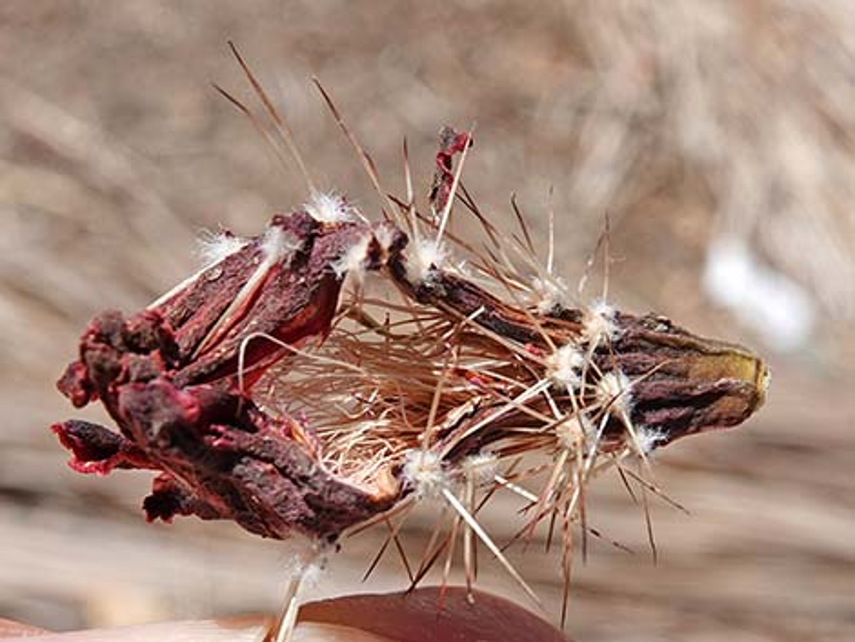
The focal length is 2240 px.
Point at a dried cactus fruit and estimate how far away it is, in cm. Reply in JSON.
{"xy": [386, 381], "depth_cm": 14.9}
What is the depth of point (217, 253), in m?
0.141
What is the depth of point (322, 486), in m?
0.137
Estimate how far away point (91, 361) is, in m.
0.130
